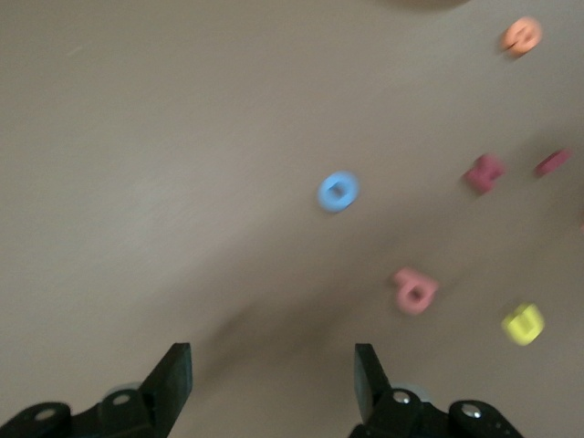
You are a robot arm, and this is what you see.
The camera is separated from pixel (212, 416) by 9 inches.
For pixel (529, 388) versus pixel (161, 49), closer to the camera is pixel (161, 49).
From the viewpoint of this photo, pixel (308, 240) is 10 inches away.
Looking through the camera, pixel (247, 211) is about 10 inches away.
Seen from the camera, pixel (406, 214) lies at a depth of 11 inches.
